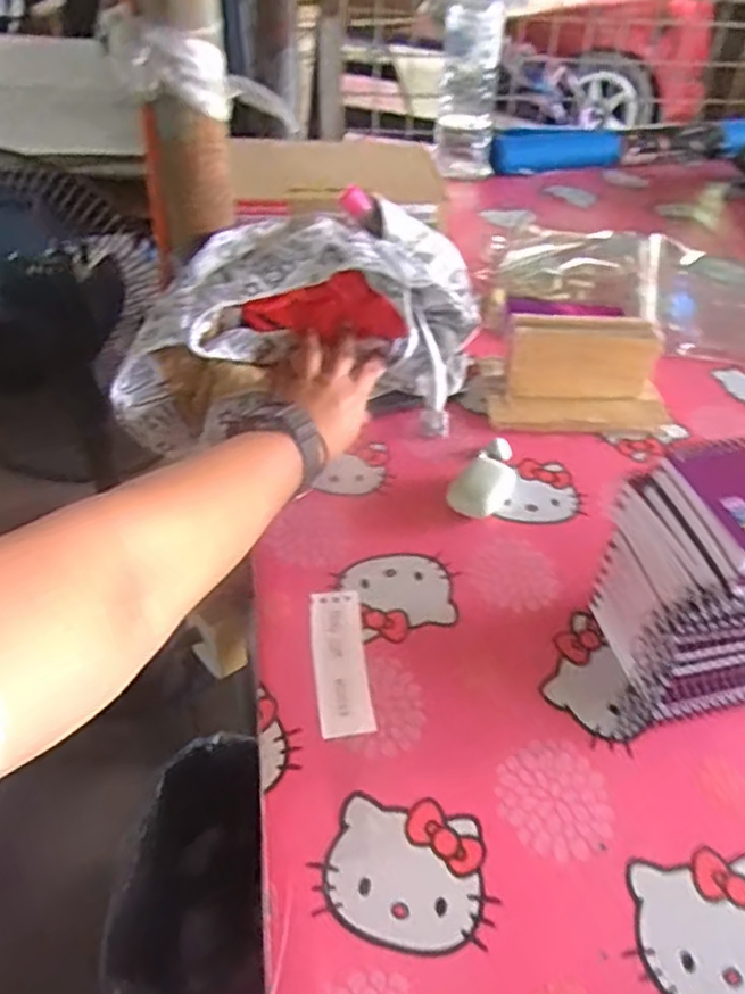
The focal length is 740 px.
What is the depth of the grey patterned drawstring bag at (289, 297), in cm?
64.5
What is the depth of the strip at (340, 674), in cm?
46.8
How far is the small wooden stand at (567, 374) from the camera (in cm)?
64.1
